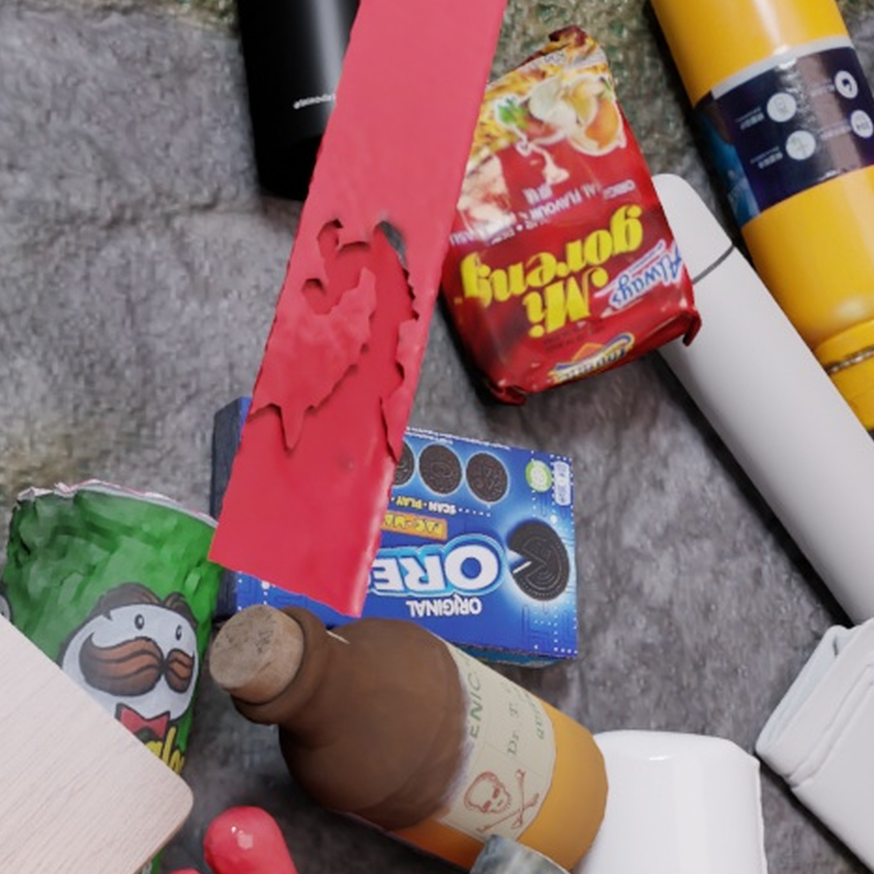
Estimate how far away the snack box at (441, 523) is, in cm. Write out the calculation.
Opposite edges: (209, 502), (575, 567)
Physical span ~ 13.9 cm
Span in pixels = sqrt((575 - 209)**2 + (567 - 502)**2) = 372 px
Focal length ~ 1720 px
Distance = focal length * physical span / span in pixels = 1720 * 13.9 / 372 = 64.3 cm
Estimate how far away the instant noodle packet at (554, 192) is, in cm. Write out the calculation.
Opposite edges: (494, 78), (607, 369)
Physical span ~ 12.5 cm
Span in pixels = sqrt((607 - 494)**2 + (369 - 78)**2) = 312 px
Distance = focal length * physical span / span in pixels = 1720 * 12.5 / 312 = 68.9 cm
